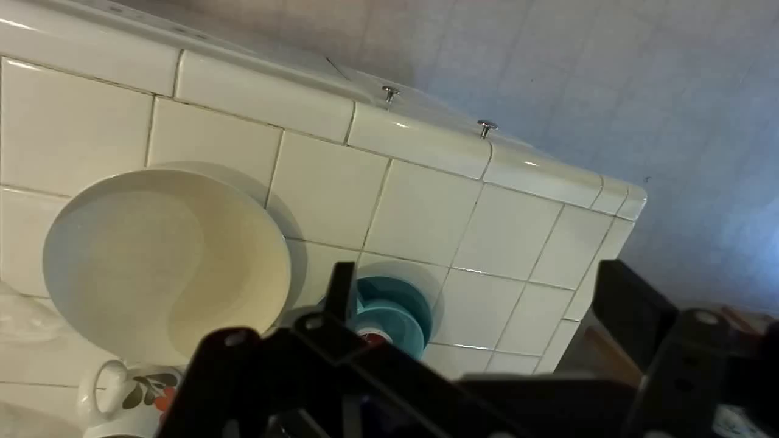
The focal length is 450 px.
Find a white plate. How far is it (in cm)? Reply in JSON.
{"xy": [152, 256], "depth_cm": 44.2}
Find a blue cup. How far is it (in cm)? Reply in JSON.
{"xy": [405, 326], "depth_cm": 47.8}
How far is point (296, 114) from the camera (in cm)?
42.3
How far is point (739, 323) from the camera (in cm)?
204.7
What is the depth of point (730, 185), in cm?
174.0
